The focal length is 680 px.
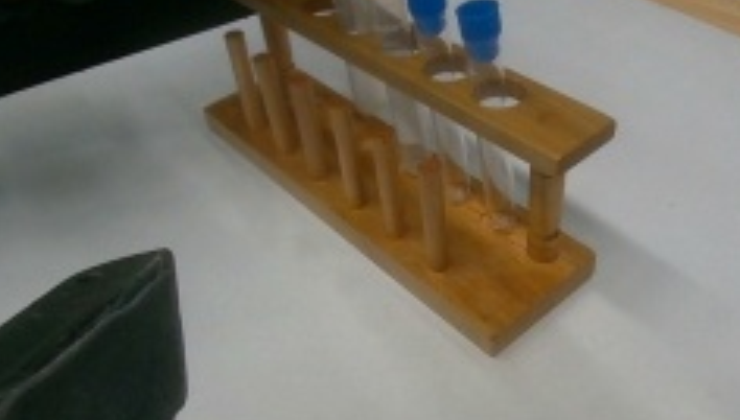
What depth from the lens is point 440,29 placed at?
0.276 metres

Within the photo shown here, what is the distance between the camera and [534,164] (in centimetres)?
24.8

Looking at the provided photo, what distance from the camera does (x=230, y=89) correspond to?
46.8cm

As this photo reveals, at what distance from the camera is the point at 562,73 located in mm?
439

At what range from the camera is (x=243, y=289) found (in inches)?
12.79

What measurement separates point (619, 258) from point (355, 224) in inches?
4.97

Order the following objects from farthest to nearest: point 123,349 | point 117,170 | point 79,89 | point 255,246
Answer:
1. point 79,89
2. point 117,170
3. point 255,246
4. point 123,349

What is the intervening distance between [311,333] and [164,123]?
0.205 metres

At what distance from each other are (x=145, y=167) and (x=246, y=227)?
0.291ft

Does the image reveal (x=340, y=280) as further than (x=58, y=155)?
No

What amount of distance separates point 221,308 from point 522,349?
137 millimetres

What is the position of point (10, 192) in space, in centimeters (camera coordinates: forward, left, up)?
(40.5, 19.9, 0.9)

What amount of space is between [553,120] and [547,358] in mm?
98

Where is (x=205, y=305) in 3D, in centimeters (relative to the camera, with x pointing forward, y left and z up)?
(32.1, 7.4, -4.4)

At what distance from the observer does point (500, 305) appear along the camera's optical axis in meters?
0.279

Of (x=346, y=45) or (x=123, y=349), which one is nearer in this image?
(x=123, y=349)

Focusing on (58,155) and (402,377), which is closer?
(402,377)

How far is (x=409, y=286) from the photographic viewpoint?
0.308 meters

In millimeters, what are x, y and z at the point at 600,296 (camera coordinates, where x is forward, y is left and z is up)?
(296, -104, -39)

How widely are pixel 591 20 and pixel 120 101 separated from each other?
33.2cm

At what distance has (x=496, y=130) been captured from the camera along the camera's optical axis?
25.6cm

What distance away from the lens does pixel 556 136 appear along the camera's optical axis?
0.247 meters

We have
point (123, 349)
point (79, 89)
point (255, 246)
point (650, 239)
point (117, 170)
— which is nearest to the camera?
point (123, 349)
